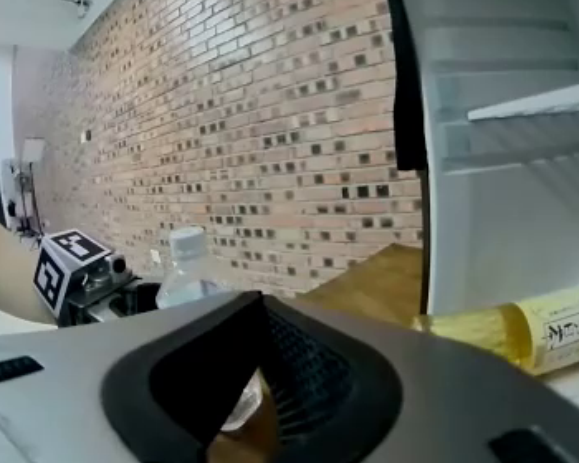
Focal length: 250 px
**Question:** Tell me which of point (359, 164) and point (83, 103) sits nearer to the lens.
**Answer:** point (359, 164)

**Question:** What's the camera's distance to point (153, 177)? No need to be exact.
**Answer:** 1.6 metres

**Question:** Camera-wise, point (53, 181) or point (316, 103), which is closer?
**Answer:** point (316, 103)

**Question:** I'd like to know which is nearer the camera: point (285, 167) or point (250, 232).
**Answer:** point (285, 167)

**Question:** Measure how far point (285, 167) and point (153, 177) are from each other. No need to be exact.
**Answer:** 1.1 metres

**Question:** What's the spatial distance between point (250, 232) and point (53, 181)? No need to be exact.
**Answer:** 3.9 metres

